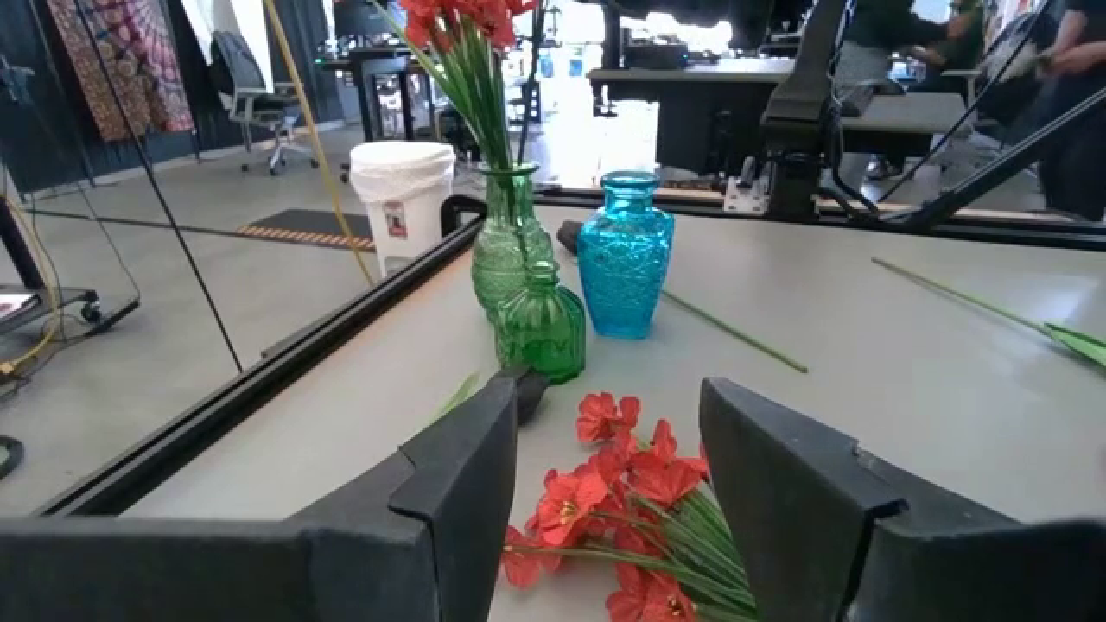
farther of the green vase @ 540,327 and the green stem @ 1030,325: the green stem
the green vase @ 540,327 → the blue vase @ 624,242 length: 0.09 metres
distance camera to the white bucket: 2.06 metres
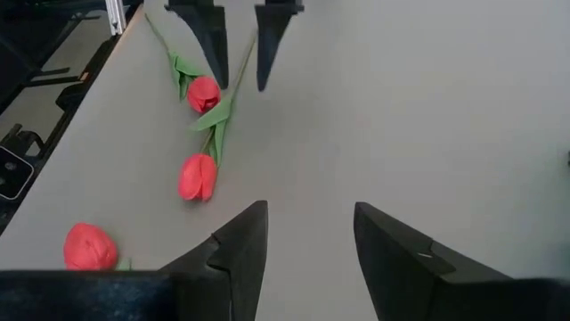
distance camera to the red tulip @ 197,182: 0.25 metres
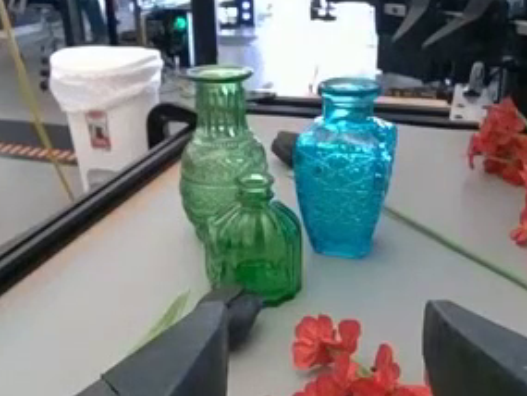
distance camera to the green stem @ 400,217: 0.52 metres
